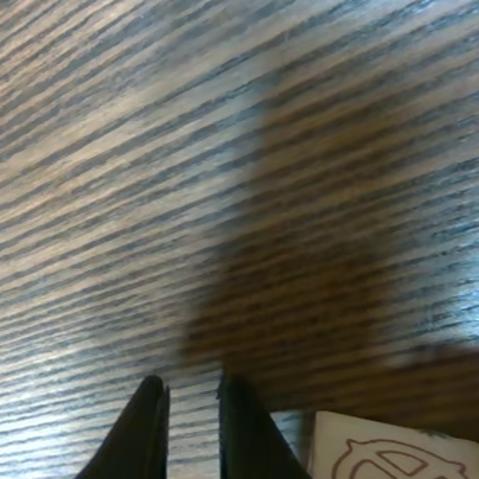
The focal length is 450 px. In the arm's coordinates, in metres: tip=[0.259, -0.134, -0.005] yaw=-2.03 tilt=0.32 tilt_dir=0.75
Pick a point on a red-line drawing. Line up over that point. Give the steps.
Red-line drawing: pixel (414, 468)
Going straight down, the gripper lands at: (190, 387)
Gap right in the image ≈ 0.043 m
Gap up in the image ≈ 0.002 m
Image right, in the arm's axes = (cos(yaw), sin(yaw)) = (cos(-2.03), sin(-2.03)) = (-0.443, -0.896)
Image up, in the arm's axes = (-sin(yaw), cos(yaw)) = (0.896, -0.443)
Move = gap right × image right + gap up × image up = 0.043 × (-0.443, -0.896) + 0.002 × (0.896, -0.443) = (-0.017, -0.039) m
Target = tip + move = (0.259, -0.134) + (-0.017, -0.039) = (0.242, -0.173) m
Length of the move = √((-0.017)² + (-0.039)²) = 0.043 m
Lined up to begin with (within 0.02 m)? 0.043 ≥ 0.02, so no
